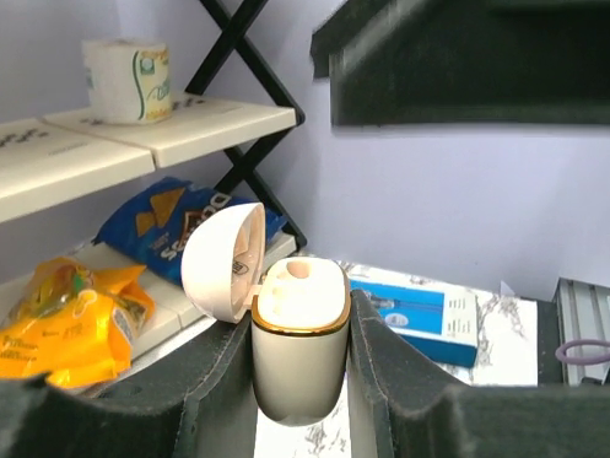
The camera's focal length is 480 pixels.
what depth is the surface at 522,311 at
25.3 inches
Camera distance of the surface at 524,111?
3.9 inches
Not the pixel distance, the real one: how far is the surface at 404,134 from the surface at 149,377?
25.7 inches
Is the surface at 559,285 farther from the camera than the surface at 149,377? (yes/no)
yes
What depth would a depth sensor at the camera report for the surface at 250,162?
30.5 inches
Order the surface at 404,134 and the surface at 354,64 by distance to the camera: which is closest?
the surface at 354,64
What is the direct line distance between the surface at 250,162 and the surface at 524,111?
27.3 inches
